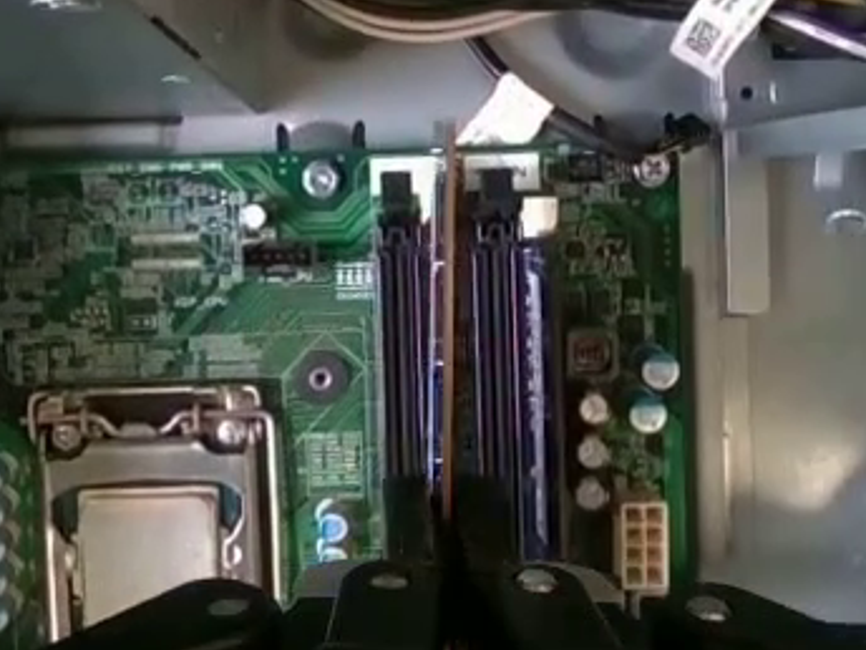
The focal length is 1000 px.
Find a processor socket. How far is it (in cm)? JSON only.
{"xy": [164, 487], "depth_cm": 21.3}
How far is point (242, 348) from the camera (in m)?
0.22
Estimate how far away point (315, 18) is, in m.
0.23
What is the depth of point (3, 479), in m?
0.21
